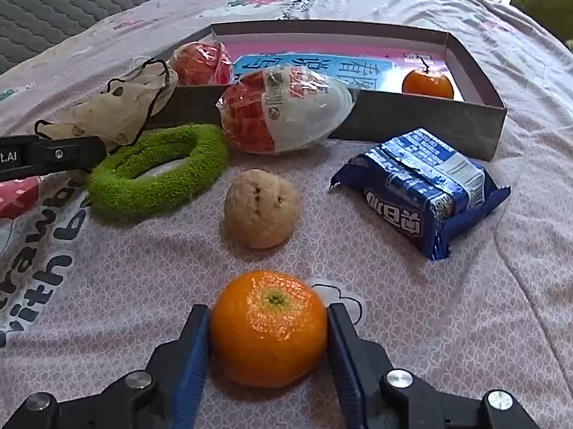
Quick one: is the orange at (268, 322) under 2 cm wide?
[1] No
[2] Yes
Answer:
1
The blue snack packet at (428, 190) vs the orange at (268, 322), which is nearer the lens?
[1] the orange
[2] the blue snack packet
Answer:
1
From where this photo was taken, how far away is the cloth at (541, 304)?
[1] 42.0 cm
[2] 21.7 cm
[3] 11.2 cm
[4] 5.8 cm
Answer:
3
